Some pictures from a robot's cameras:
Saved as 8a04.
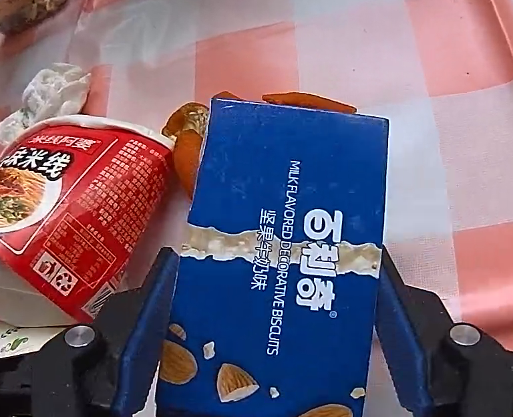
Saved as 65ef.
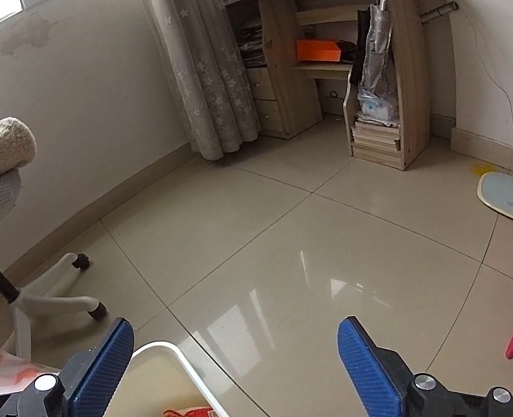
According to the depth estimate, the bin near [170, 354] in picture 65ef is 0.340 m from the camera.
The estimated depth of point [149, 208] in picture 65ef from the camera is 1.221 m.
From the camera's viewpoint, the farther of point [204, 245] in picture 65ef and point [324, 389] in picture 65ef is point [204, 245] in picture 65ef.
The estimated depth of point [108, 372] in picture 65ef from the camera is 0.076 m.
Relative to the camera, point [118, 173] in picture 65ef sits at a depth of 1.310 m.
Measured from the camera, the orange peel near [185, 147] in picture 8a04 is 0.173 m away.
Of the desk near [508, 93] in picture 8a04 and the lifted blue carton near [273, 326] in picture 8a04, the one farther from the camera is the desk.
